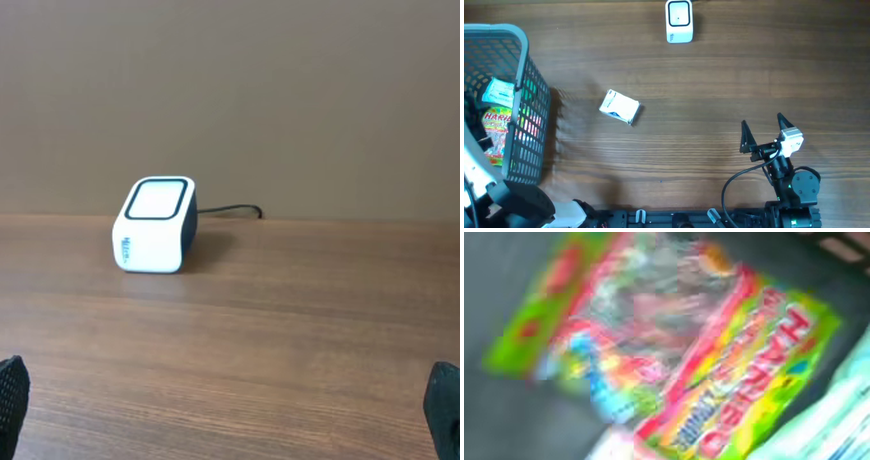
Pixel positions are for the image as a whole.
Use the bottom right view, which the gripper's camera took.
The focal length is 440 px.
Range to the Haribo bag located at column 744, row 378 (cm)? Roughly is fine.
28 centimeters

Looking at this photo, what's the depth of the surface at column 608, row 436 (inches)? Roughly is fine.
10 inches

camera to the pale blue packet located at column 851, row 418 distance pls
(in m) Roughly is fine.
0.28 meters

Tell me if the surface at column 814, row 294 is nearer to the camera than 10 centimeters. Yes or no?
no

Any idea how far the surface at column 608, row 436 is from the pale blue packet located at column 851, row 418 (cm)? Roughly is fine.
15 centimeters

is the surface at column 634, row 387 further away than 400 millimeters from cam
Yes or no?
no

